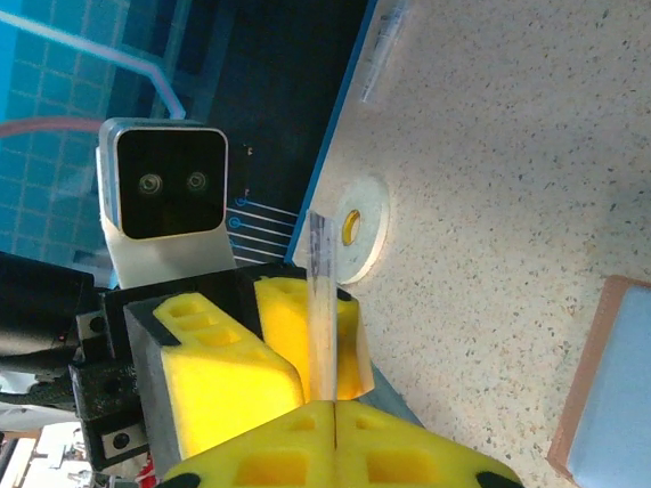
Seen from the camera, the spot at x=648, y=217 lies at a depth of 21.7 centimetres.
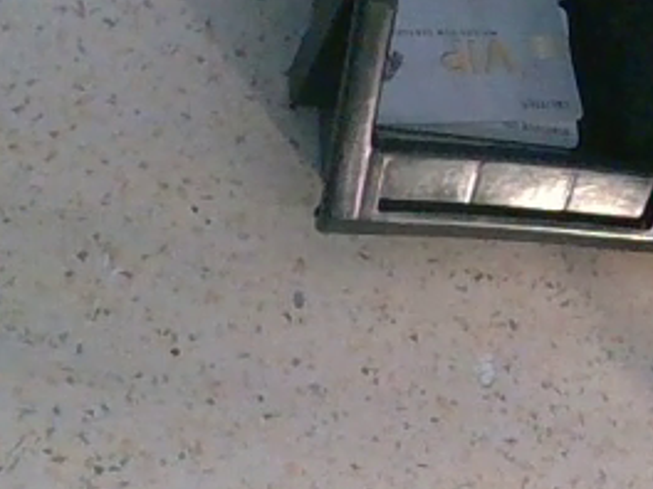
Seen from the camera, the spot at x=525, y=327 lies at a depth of 31.3 centimetres.
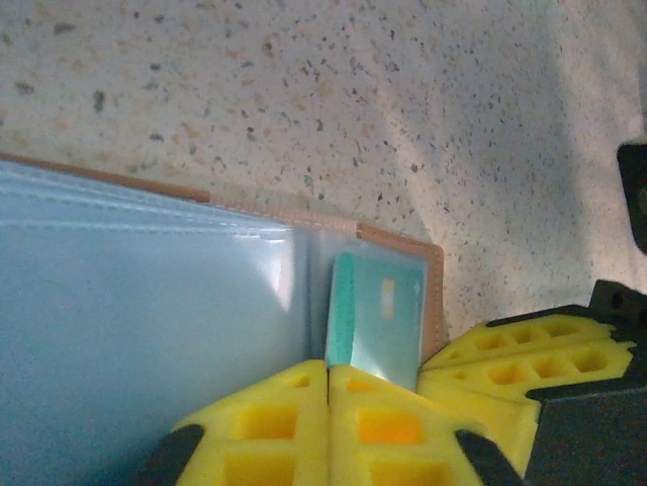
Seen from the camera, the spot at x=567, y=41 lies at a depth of 25.7 centimetres.
